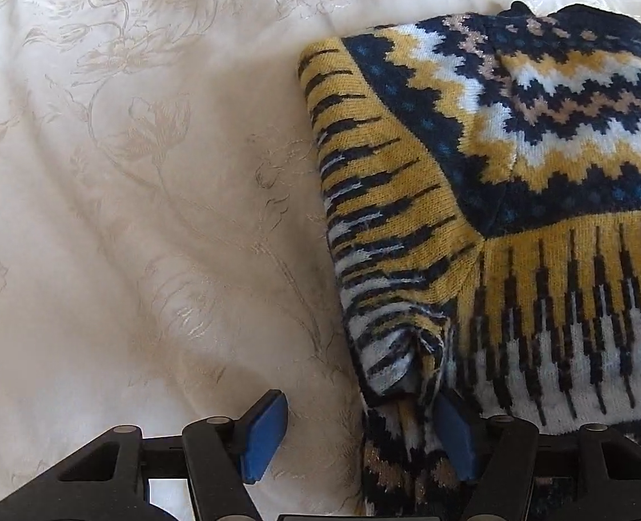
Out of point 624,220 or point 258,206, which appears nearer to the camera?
point 624,220

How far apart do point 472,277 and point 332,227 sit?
0.055 metres

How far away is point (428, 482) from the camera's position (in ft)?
0.415

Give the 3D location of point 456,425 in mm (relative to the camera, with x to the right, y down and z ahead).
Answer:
(35, 43, 102)

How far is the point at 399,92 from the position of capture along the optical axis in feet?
0.570

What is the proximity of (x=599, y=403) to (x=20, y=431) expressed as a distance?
23.9 cm

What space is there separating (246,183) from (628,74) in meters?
0.204

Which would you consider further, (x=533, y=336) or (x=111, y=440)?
(x=533, y=336)

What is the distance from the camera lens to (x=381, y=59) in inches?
7.20

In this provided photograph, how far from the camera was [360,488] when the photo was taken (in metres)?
0.137

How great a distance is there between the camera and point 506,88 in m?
0.171

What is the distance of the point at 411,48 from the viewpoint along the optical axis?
0.604ft

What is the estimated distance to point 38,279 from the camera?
0.547ft

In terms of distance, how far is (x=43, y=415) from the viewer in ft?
0.490

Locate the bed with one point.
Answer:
(108, 179)

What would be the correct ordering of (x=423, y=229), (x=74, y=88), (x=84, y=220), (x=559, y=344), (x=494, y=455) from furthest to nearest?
(x=74, y=88), (x=84, y=220), (x=423, y=229), (x=559, y=344), (x=494, y=455)

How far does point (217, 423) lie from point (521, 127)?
0.160m

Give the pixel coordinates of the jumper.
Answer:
[547, 219]

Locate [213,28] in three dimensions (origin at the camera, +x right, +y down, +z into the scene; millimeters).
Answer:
(-69, -146, 232)
